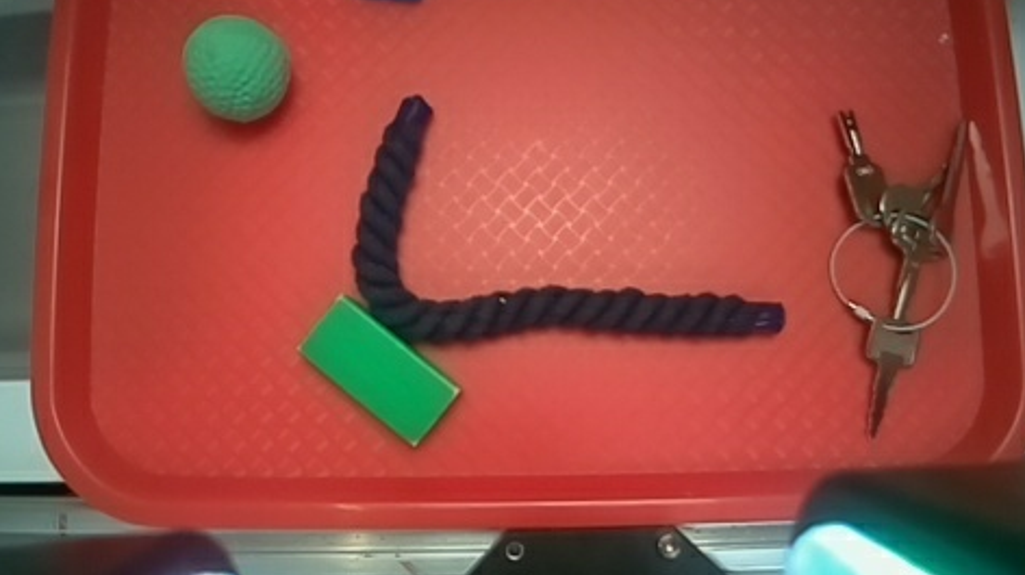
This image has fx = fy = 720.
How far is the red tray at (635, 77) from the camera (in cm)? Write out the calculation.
Actual span ~ 40.8 cm
Edges: (44, 172), (1023, 172)
Span in the image = 1023 - 44 = 979 px
Depth = focal length * actual span / span in the image = 720 * 40.8 / 979 = 30.0 cm
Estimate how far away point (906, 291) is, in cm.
29.4
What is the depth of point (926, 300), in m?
0.30
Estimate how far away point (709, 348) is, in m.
0.30
